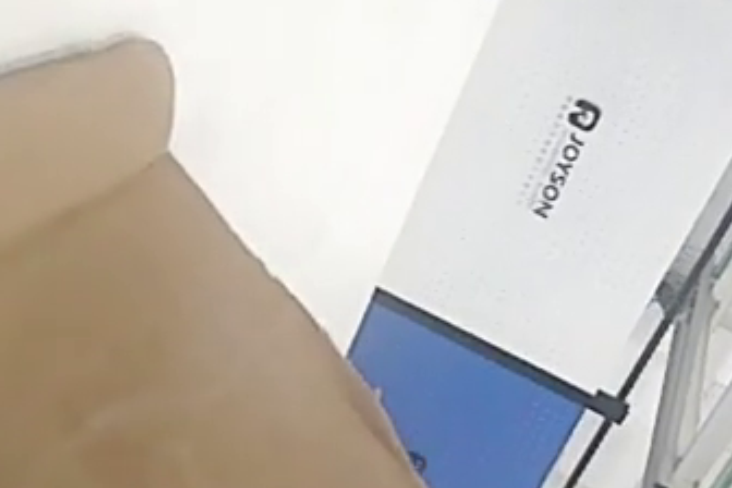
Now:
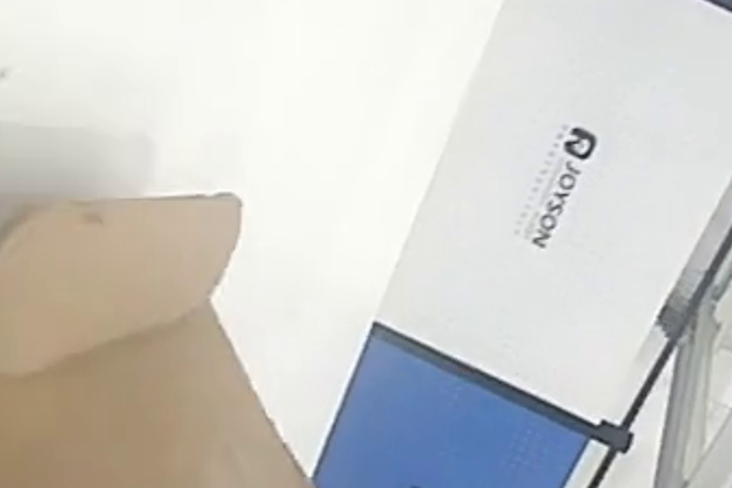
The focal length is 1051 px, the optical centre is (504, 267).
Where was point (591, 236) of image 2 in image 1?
[592, 209]
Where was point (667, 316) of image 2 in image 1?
[665, 293]
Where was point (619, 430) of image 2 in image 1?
[615, 401]
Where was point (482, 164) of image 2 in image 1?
[486, 134]
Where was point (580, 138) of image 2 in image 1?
[585, 110]
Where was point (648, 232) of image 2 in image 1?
[649, 206]
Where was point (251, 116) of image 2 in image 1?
[282, 45]
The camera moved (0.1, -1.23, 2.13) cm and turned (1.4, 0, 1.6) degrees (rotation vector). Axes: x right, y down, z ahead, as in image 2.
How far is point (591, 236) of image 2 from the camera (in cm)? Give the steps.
In image 1: (592, 209)
Lens distortion: small
With the camera's turn undone = (592, 209) rotated by (-1.4, 0, -1.6) degrees = (591, 232)
Disparity in y = 232 - 236 = -4 px, too small to triangulate
Estimated depth: about 321.7 cm
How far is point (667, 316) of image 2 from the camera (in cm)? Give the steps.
In image 1: (665, 293)
Lens distortion: small
With the camera's turn undone = (665, 293) rotated by (-1.4, 0, -1.6) degrees = (666, 314)
Disparity in y = 314 - 316 = -2 px, too small to triangulate
Estimated depth: about 328.9 cm
